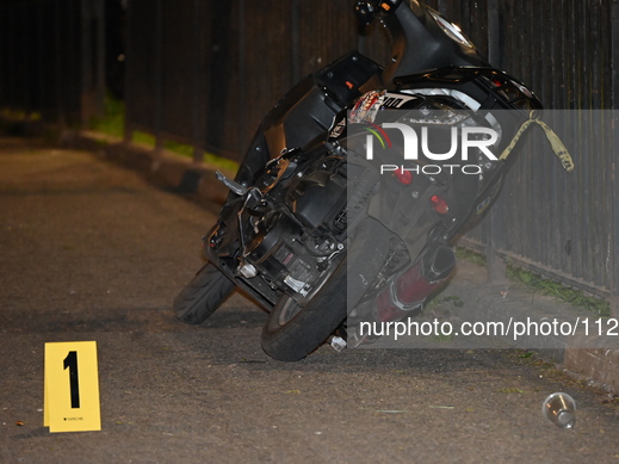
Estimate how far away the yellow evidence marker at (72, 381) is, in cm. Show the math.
Opposite edges: (69, 341), (72, 431)
Physical size across the view ≈ 35.7 cm
Size in the image = sqrt((72 - 69)^2 + (431 - 341)^2) = 90 px
Focal length ≈ 2310 px
Depth = focal length * physical size / size in the image = 2310 * 35.7 / 90 = 916.3 cm
